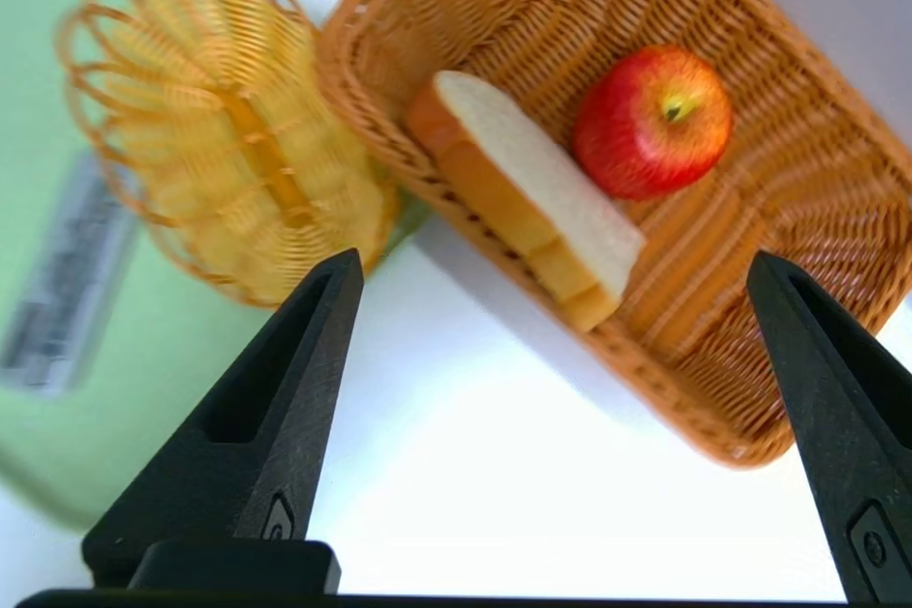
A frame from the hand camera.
[request] If a detector's box slid from the apple at <654, 123> onto the bread slice at <517, 180> by mistake, did it slide right or left?
[A] right
[B] left
[reply] [B] left
[request] If the image were rotated 180 degrees, which side of the bread slice at <517, 180> would the apple at <654, 123> be on, left or right?
[A] right
[B] left
[reply] [B] left
